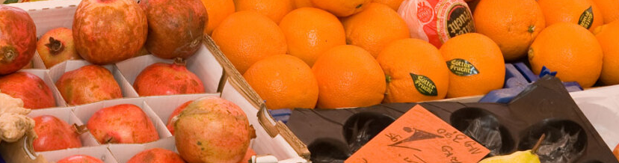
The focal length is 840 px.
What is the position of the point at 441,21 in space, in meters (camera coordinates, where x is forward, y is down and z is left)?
(2.48, -0.18, -0.40)

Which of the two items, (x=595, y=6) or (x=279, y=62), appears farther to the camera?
(x=595, y=6)

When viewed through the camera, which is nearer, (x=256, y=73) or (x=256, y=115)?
(x=256, y=115)

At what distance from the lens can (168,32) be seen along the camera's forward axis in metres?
1.81

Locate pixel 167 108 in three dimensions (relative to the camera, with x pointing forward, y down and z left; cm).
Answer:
(175, 6, 29)

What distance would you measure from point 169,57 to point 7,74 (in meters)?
0.34

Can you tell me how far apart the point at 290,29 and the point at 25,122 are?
1076 millimetres

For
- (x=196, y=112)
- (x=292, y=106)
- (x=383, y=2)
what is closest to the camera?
(x=196, y=112)

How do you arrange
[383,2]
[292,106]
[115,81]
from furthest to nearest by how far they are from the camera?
[383,2] → [292,106] → [115,81]

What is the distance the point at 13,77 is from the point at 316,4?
0.95 meters

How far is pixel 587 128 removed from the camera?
2.11m

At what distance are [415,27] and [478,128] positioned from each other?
0.47 m

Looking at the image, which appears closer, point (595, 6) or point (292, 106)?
point (292, 106)

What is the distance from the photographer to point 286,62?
84.0 inches

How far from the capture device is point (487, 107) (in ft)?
7.15

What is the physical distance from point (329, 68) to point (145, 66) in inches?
19.8

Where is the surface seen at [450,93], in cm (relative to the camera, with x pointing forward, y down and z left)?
(240, 3, -41)

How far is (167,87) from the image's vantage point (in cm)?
181

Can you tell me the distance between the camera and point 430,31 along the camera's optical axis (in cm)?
249

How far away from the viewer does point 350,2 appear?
7.68 ft

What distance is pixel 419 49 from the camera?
227 cm

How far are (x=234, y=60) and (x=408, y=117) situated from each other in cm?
50

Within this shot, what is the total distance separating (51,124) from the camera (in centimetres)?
154
